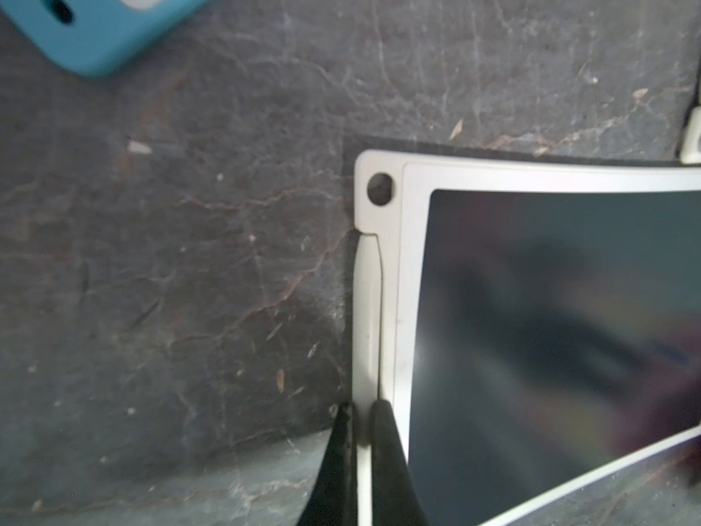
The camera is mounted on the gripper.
Find the real distance, not the image one, between the spot at pixel [687, 194] and the white stylus seen at [367, 319]. Tell me briefly.
=> ~136 mm
Measure the spot at pixel [266, 207] to the spot at pixel [497, 145], straight line. Tell me briefly.
=> It's about 69 mm.
Of the two, the spot at pixel [687, 194] and the white stylus seen at [367, 319], which is closest to the camera? Tell me briefly.
=> The white stylus seen at [367, 319], it seems.
The spot at pixel [497, 145] vs the spot at pixel [692, 261], which is nearer the lens? Tell me briefly.
=> The closer one is the spot at pixel [497, 145].
